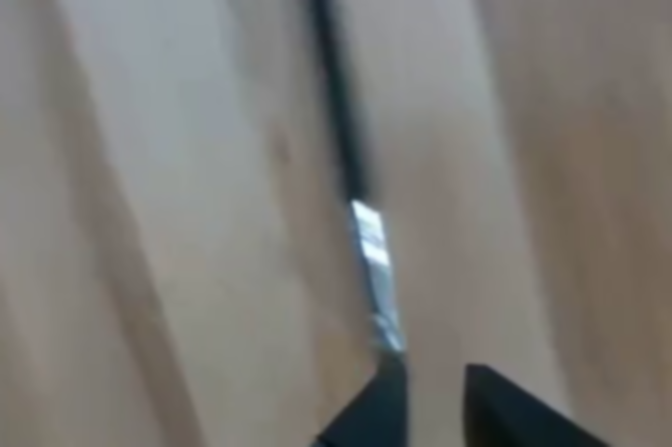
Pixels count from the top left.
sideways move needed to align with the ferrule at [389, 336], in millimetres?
10 millimetres left
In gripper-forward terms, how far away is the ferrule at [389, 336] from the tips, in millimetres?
Around 18 millimetres
